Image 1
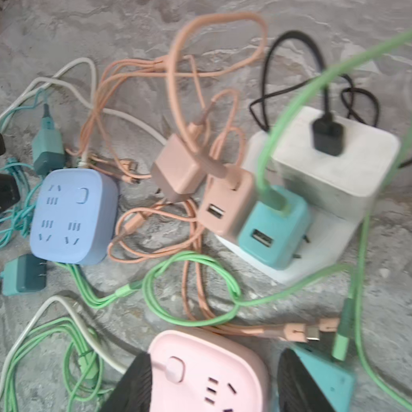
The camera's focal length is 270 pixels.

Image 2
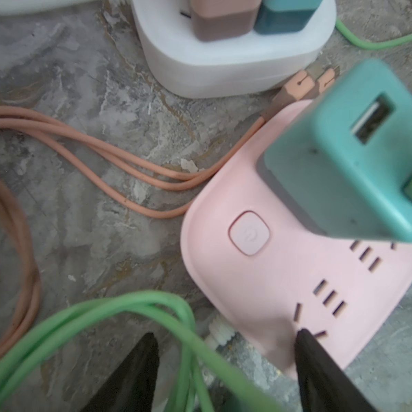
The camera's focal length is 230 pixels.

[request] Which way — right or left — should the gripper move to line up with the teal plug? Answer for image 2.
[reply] Right.
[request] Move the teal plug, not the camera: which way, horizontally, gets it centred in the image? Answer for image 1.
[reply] Right.
